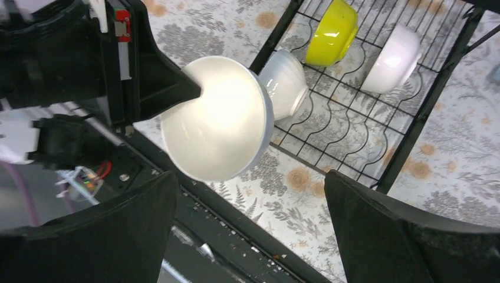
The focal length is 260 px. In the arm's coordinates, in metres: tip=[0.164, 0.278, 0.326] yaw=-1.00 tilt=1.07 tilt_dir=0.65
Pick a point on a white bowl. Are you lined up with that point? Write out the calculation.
White bowl: at (394, 65)
Going straight down, the gripper lands at: (279, 186)
Error right in the image ≈ 0.174 m
Error up in the image ≈ 0.167 m
Image right, in the arm's axes = (cos(yaw), sin(yaw)) = (cos(-1.00), sin(-1.00)) = (0.540, -0.841)
Image up, in the arm's axes = (-sin(yaw), cos(yaw)) = (0.841, 0.540)
Move = error right × image right + error up × image up = 0.174 × (0.540, -0.841) + 0.167 × (0.841, 0.540) = (0.234, -0.056) m
New position = tip + move = (0.164, 0.278) + (0.234, -0.056) = (0.398, 0.222) m
Distance to move = √(0.234² + (-0.056)²) = 0.241 m
Lined up (within 0.02 m)? 0.241 ≥ 0.02, so no
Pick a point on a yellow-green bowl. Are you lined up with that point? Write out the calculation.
Yellow-green bowl: at (335, 32)
Going straight down, the gripper lands at: (279, 186)
Error right in the image ≈ 0.096 m
Error up in the image ≈ 0.224 m
Image right, in the arm's axes = (cos(yaw), sin(yaw)) = (cos(-1.00), sin(-1.00)) = (0.540, -0.841)
Image up, in the arm's axes = (-sin(yaw), cos(yaw)) = (0.841, 0.540)
Move = error right × image right + error up × image up = 0.096 × (0.540, -0.841) + 0.224 × (0.841, 0.540) = (0.240, 0.040) m
New position = tip + move = (0.164, 0.278) + (0.240, 0.040) = (0.404, 0.318) m
Distance to move = √(0.240² + 0.040²) = 0.243 m
Lined up (within 0.02 m)? 0.243 ≥ 0.02, so no
